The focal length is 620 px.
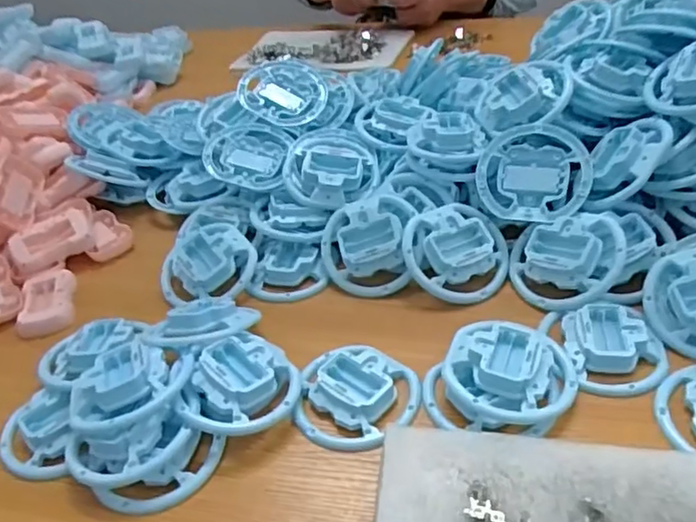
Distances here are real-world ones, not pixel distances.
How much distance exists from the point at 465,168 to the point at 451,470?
0.32 metres

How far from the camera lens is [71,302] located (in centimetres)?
63.9

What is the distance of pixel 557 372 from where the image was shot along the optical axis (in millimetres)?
487

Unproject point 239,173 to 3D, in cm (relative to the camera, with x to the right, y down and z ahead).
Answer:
(-12.0, -9.6, 67.7)

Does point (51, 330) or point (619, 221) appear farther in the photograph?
point (51, 330)

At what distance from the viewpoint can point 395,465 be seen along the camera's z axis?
43.9 cm

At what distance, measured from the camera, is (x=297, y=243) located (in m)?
0.65

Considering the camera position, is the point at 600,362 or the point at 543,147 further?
the point at 543,147

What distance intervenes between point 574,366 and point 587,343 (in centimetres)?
2.1

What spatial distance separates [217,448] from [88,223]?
34.4 centimetres

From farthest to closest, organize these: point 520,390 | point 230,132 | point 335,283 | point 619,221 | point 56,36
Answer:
point 56,36 > point 230,132 > point 335,283 > point 619,221 > point 520,390

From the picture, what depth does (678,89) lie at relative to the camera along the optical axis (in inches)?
22.39

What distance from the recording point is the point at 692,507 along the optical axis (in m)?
0.39

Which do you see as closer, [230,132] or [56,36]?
[230,132]

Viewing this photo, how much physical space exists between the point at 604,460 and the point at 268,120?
502 millimetres

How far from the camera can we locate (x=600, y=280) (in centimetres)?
53.3

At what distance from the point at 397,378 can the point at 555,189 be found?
0.24m

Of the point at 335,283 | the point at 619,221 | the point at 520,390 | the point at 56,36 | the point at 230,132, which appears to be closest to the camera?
the point at 520,390

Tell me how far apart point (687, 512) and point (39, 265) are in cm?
63.4

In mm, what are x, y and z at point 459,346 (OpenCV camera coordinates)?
(89, 69, 494)

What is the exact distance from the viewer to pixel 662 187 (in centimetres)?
58.3

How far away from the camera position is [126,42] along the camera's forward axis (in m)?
1.13

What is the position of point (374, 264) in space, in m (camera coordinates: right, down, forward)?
(0.026, 0.003, 0.595)
